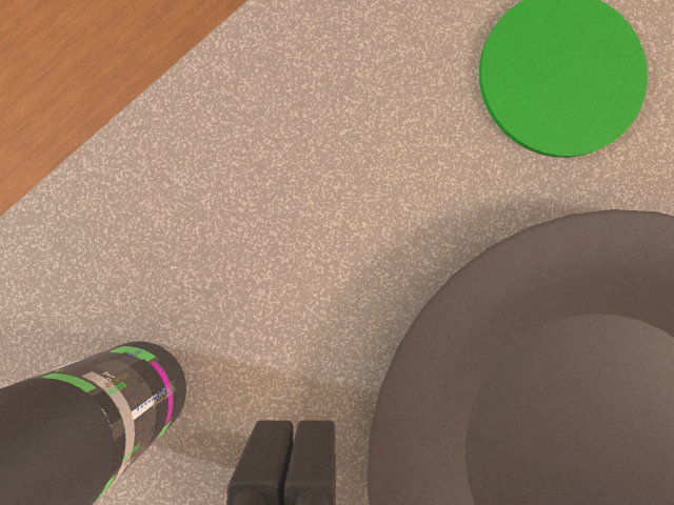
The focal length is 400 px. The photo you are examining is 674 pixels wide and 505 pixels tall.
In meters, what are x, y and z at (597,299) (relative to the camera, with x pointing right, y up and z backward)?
(0.143, -0.026, -0.217)

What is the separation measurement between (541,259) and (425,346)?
0.076 meters

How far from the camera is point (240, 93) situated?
224 millimetres

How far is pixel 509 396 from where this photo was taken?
216 mm

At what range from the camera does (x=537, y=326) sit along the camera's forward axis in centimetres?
21.8

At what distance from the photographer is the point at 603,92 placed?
225 mm

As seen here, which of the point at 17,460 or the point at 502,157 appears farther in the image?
the point at 502,157

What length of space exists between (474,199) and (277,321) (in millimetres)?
130

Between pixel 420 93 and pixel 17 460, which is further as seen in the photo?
pixel 420 93

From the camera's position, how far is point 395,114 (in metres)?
0.225

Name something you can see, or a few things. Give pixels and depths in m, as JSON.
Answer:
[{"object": "plate", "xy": [538, 374], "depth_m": 0.217}, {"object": "coaster", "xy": [562, 76], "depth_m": 0.225}, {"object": "bottle", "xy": [85, 423], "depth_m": 0.133}]

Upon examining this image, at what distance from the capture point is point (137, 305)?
0.713 ft

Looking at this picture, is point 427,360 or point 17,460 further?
point 427,360

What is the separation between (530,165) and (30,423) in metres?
0.251

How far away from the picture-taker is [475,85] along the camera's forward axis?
22.7cm

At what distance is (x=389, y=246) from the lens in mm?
222

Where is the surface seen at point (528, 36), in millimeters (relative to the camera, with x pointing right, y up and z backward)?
(108, 123, -225)

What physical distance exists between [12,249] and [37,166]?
0.794 m
